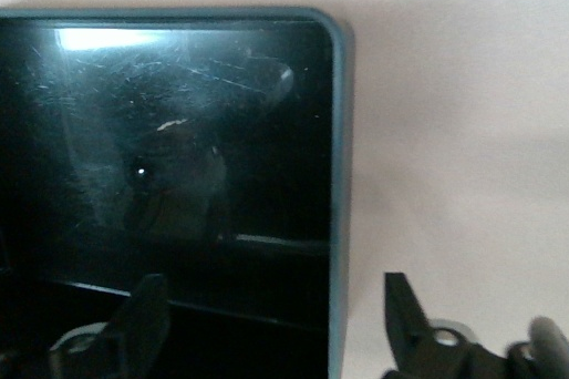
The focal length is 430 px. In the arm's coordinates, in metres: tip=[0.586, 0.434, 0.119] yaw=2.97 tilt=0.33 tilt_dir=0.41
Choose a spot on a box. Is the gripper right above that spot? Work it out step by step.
Box: pixel (127, 144)
Going straight down, the gripper lands at: (333, 176)
Error right in the image: about -0.147 m
Error up in the image: about 0.008 m
Image right, in the arm's axes = (cos(yaw), sin(yaw)) = (cos(2.97), sin(2.97)) = (-0.985, 0.171)
Image up, in the arm's axes = (-sin(yaw), cos(yaw)) = (-0.171, -0.985)
Move = error right * image right + error up * image up = -0.147 * (-0.985, 0.171) + 0.008 * (-0.171, -0.985) = (0.143, -0.033) m
Goal = tip + move = (0.586, 0.434) + (0.143, -0.033) = (0.729, 0.401) m
Length of the move = sqrt(0.143^2 + (-0.033)^2) = 0.147 m
Lined up (within 0.02 m)? 0.147 >= 0.02, so no
